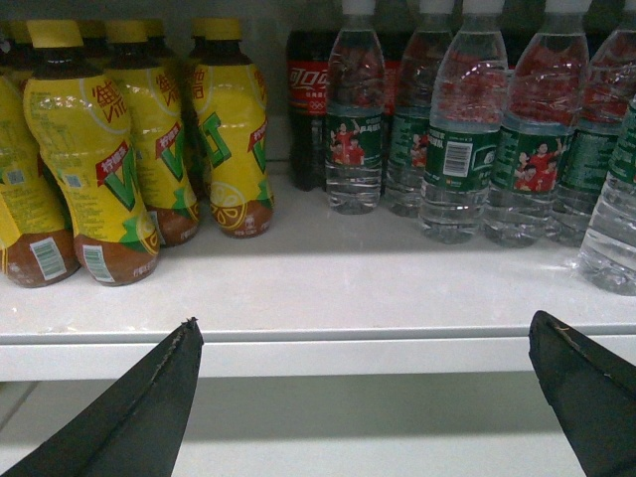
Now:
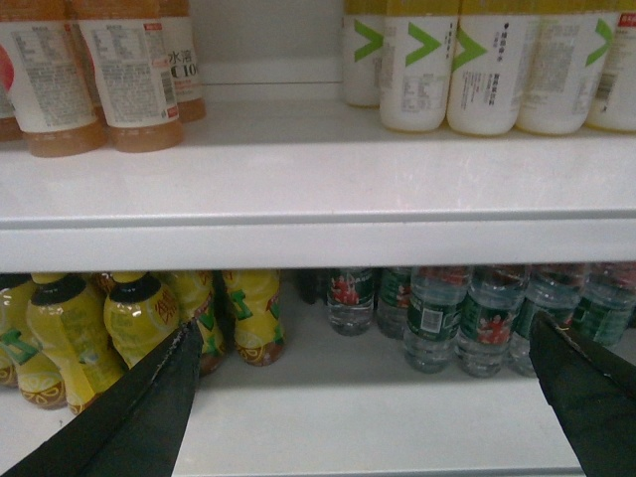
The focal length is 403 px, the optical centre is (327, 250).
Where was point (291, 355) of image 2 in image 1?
[281, 230]
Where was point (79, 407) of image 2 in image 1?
[1, 252]
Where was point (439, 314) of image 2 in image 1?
[468, 147]
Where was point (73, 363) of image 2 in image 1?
out of view
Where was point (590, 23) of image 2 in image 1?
out of view
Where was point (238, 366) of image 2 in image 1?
[214, 239]
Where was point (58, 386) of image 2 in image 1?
out of view
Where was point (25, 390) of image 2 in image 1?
out of view
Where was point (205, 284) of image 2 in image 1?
[169, 105]
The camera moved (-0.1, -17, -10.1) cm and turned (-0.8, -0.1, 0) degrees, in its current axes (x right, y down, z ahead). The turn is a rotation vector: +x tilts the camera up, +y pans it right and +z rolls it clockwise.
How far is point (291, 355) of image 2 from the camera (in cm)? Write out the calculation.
Match in image 1: (281, 230)
Lens distortion: small
Corrected for the turn = (281, 230) rotated by (0.8, 0.1, 0) degrees = (282, 224)
Parallax in y = 224 - 355 = -131 px
Pixels from centre = 224 - 250 = -26 px
Depth = (focal length * move down - pixels from centre * move ahead) / parallax = (403 * (-17) - (-26) * (-10.1)) / (-131) = (-6851 - 262.6) / (-131) = -7113.6 / (-131) = 54.3 cm
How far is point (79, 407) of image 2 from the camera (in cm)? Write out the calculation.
Match in image 1: (1, 252)
Lens distortion: small
Corrected for the turn = (1, 252) rotated by (0.8, 0.1, 0) degrees = (2, 246)
Parallax in y = 246 - 407 = -161 px
Pixels from centre = 246 - 250 = -4 px
Depth = (focal length * move down - pixels from centre * move ahead) / parallax = (403 * (-17) - (-4) * (-10.1)) / (-161) = (-6851 - 40.4) / (-161) = -6891.4 / (-161) = 42.8 cm
